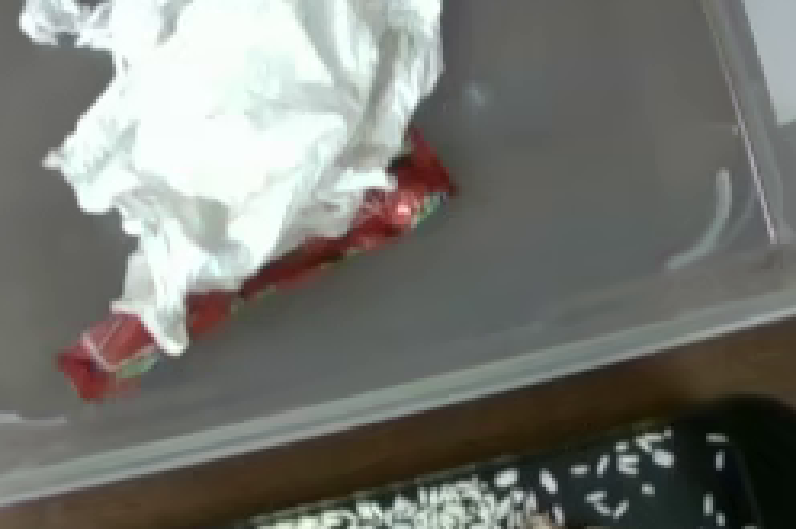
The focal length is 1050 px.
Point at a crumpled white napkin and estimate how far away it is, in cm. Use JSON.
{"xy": [251, 84], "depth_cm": 31.1}
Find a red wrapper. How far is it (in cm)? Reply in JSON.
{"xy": [287, 270], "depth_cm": 32.5}
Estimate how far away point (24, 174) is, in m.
0.346
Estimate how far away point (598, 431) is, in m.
0.333
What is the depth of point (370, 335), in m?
0.341
